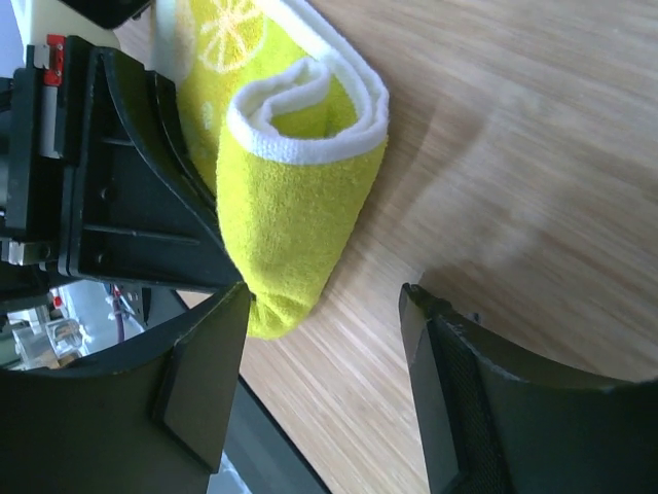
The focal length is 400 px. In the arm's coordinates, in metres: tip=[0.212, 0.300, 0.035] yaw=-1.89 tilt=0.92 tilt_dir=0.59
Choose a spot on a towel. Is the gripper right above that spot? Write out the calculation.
Towel: pixel (284, 108)
Going straight down, the gripper lands at: (369, 275)
Error right in the image: about -0.008 m
Error up in the image: about 0.065 m
Image right, in the arm's axes = (cos(yaw), sin(yaw)) = (cos(-1.89), sin(-1.89)) = (-0.314, -0.949)
Image up, in the arm's axes = (-sin(yaw), cos(yaw)) = (0.949, -0.314)
Move = error right * image right + error up * image up = -0.008 * (-0.314, -0.949) + 0.065 * (0.949, -0.314) = (0.064, -0.013) m
New position = tip + move = (0.212, 0.300) + (0.064, -0.013) = (0.276, 0.287) m
Distance to move = sqrt(0.064^2 + (-0.013)^2) = 0.065 m
Lined up (within 0.02 m)? 0.065 >= 0.02, so no
